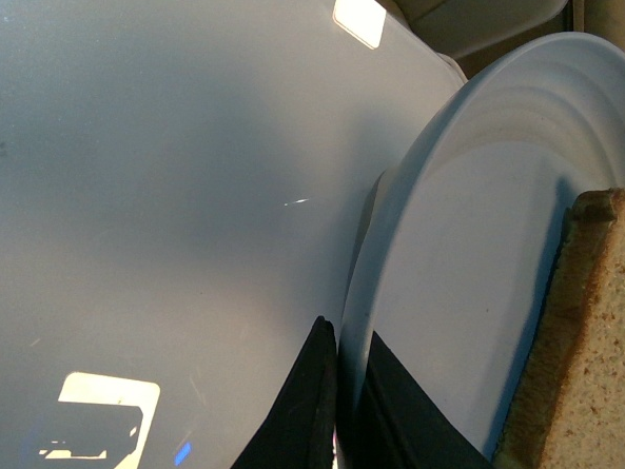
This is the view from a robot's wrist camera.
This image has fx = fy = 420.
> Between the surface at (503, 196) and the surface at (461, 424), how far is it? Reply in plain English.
Around 7.6 centimetres.
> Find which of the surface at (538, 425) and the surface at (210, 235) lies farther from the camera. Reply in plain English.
The surface at (210, 235), I'd say.
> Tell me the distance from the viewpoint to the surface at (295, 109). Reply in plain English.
Depth: 46.5 centimetres.
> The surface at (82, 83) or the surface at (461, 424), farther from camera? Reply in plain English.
It would be the surface at (82, 83).
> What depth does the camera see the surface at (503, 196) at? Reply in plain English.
About 14.4 centimetres from the camera.
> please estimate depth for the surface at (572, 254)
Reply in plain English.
It's 15.6 centimetres away.
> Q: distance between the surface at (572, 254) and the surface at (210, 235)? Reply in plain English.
Best guess: 30.0 centimetres.
